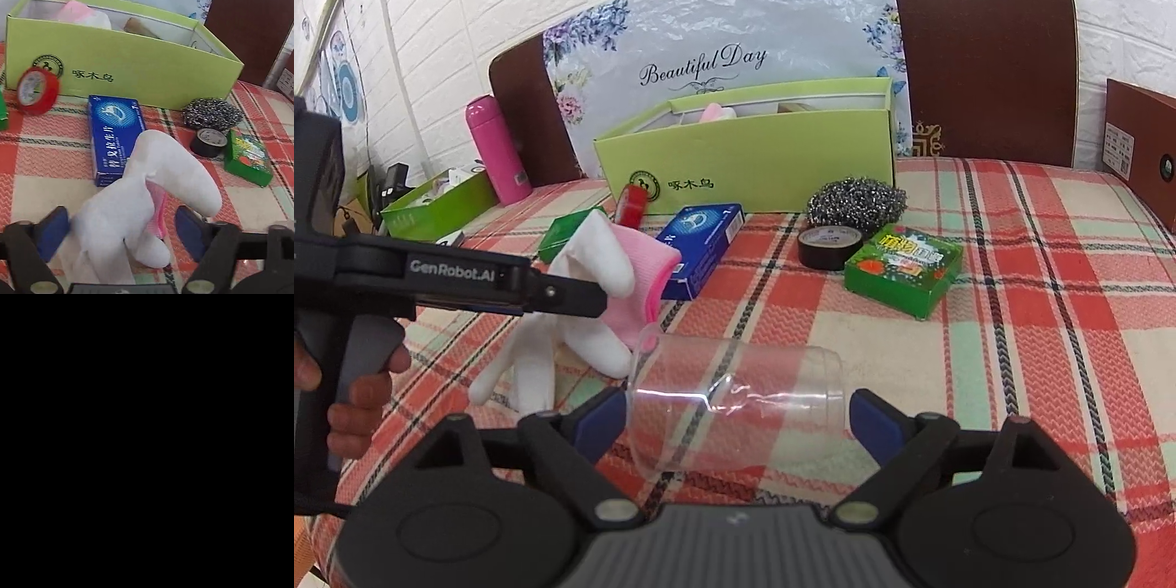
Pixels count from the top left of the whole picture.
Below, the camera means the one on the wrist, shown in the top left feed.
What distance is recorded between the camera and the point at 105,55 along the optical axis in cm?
26.3

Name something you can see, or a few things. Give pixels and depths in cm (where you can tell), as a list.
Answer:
- blue carton (116,136): 24.3 cm
- steel scourer (213,115): 31.0 cm
- pink cuff (159,211)
- green pack (248,160): 29.3 cm
- lime green box (125,65): 27.8 cm

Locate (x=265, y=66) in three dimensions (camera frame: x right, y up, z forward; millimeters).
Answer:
(268, 177, 530)

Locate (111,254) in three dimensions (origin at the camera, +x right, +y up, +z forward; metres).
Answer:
(-0.017, -0.055, 0.128)

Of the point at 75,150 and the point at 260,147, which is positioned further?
the point at 260,147

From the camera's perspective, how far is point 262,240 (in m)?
0.088

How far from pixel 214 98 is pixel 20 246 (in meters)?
0.289

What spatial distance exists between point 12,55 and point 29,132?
86mm

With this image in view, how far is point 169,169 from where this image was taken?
14.8cm

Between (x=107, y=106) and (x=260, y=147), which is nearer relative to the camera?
(x=107, y=106)

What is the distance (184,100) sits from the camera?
0.331m

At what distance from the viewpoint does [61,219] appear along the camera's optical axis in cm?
12.2

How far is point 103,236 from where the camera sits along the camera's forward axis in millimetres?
128

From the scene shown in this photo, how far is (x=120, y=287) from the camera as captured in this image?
0.060 meters

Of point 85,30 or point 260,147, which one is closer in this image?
point 85,30

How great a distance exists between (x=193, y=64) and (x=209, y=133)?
0.272ft

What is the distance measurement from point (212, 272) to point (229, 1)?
1.546 feet

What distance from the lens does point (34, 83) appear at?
0.237 meters
